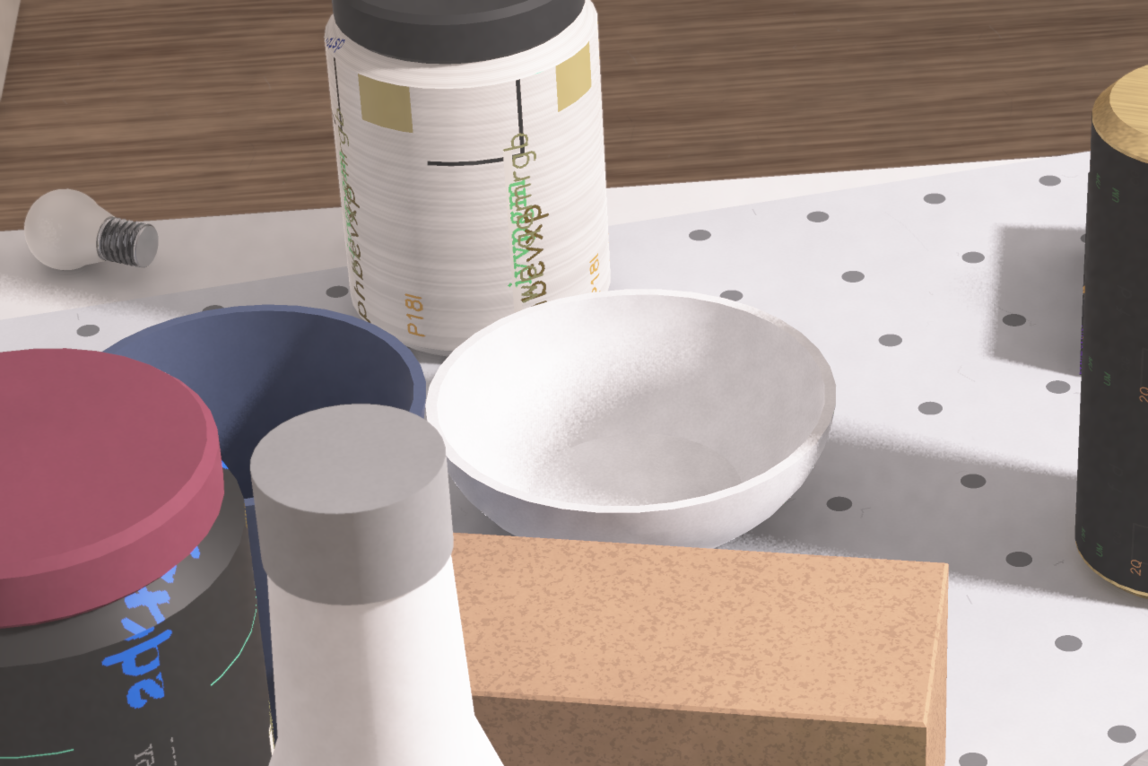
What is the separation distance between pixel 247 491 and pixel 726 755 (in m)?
0.172

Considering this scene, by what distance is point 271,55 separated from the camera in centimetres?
267.2

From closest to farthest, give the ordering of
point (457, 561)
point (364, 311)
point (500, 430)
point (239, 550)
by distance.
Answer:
point (239, 550) → point (457, 561) → point (500, 430) → point (364, 311)

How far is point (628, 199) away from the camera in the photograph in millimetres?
1033

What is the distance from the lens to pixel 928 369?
0.939 metres

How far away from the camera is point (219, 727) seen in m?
0.657

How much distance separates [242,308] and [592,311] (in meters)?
0.130

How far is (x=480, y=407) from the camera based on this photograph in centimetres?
89.7

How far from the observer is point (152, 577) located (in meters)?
0.631

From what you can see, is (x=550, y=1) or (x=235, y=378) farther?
(x=550, y=1)

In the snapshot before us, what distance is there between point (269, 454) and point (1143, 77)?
0.360 metres

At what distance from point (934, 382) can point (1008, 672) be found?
0.136 meters

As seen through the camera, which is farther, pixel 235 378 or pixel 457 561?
pixel 235 378

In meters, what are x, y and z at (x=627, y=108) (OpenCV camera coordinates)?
(0.042, -0.215, 2.562)

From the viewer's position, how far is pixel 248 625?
66.3 cm

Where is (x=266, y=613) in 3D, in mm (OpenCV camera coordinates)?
(-72, 54, 768)

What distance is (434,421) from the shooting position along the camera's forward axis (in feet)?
2.834
